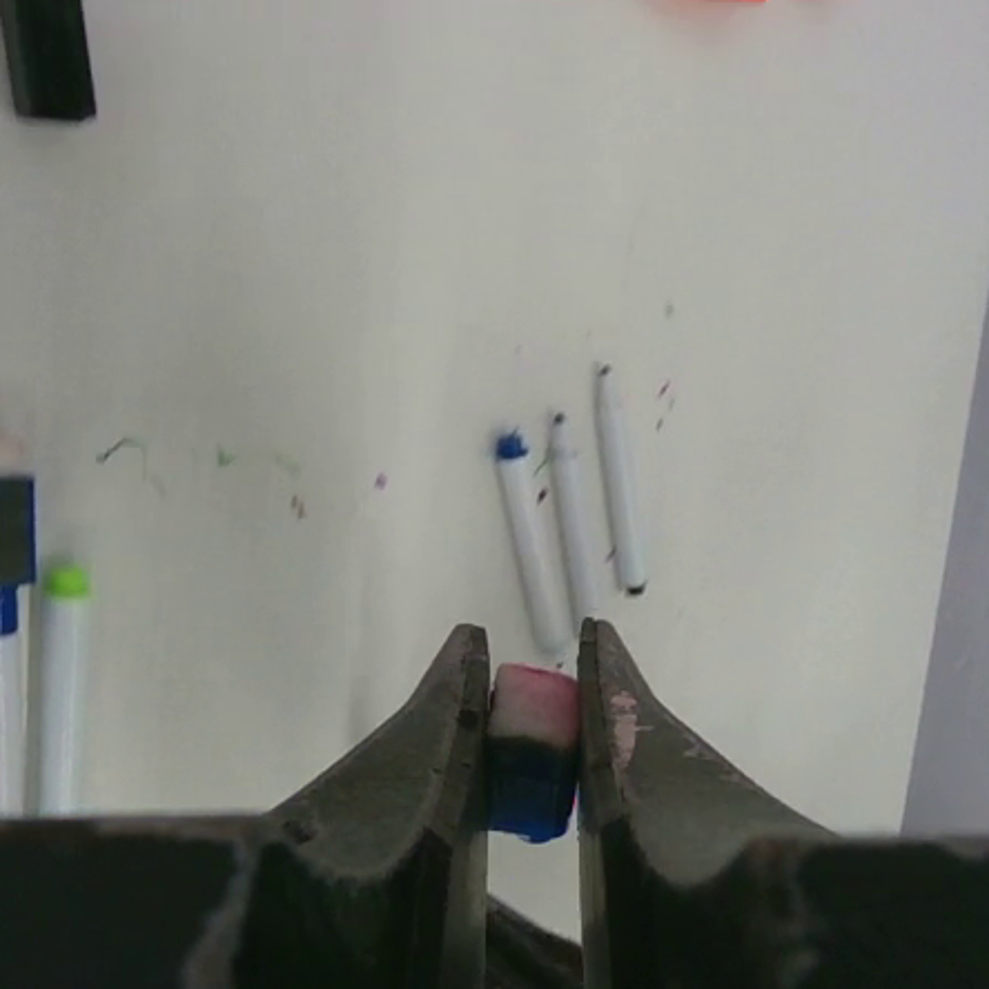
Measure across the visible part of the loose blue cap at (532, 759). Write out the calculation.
Actual size ≈ 2.3 cm
Endpoints: (532, 664), (532, 843)
Size in pixels = 843 - 664 = 179 px
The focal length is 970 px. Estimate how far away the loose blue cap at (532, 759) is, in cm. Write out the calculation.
Distance = focal length · actual size / size in pixels = 970 · 2.3 / 179 = 12.5 cm
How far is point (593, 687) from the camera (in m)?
0.112
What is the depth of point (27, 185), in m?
0.191
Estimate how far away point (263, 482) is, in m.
0.241
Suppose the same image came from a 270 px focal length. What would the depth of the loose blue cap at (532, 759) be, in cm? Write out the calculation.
Distance = focal length · actual size / size in pixels = 270 · 2.3 / 179 = 3.5 cm
